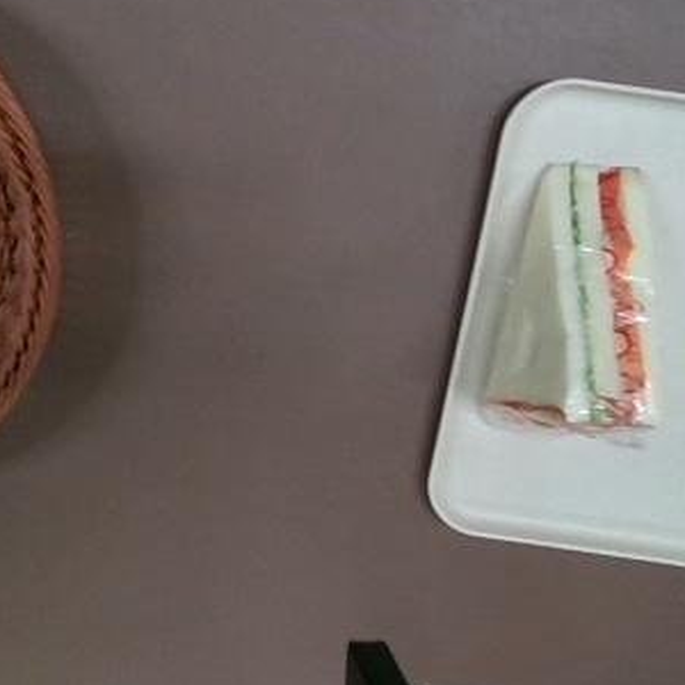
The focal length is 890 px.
Does the width of the triangular white-bread sandwich @ (574, 339) exceed 20 cm?
A) No
B) Yes
A

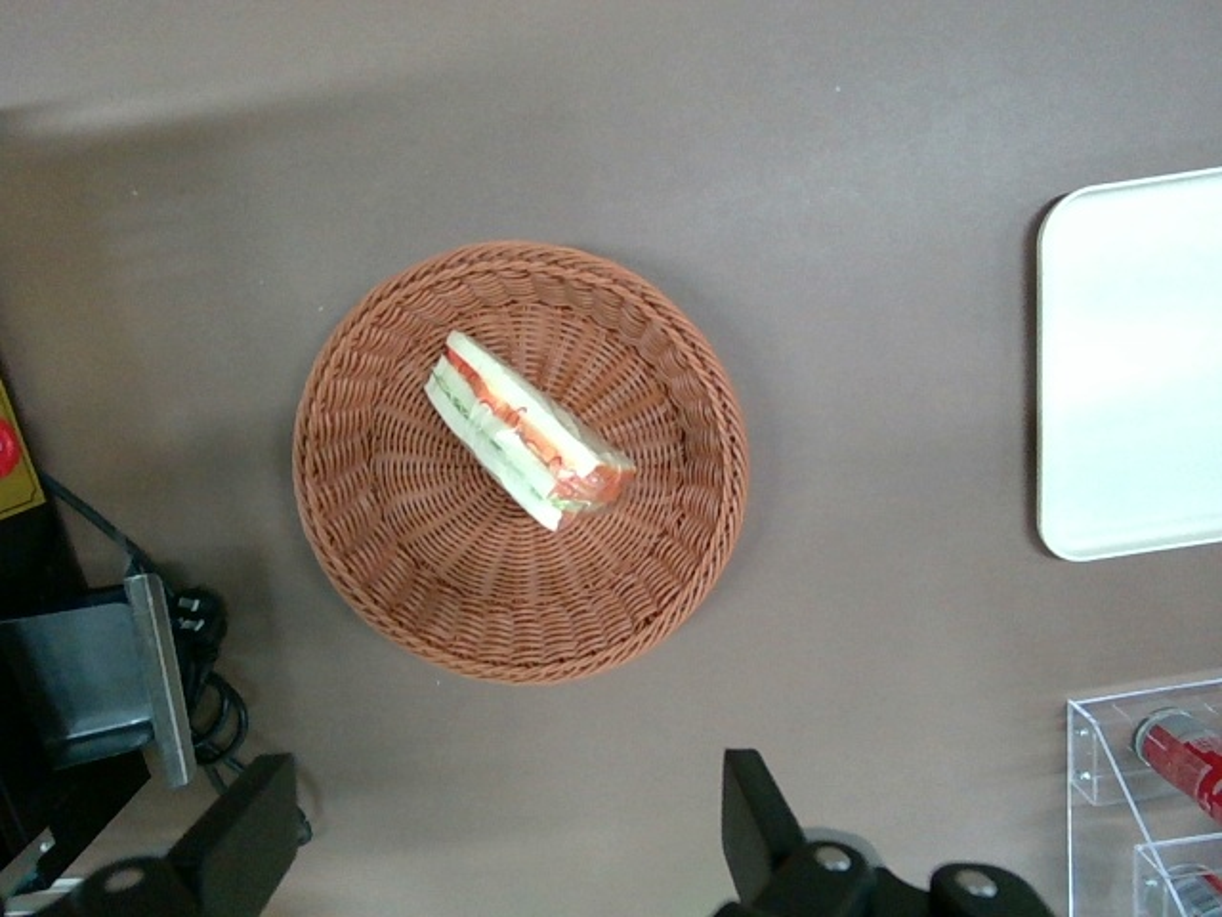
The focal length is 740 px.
Does the width of the basket @ (422, 543) exceed 42 cm?
A) Yes
B) No
B

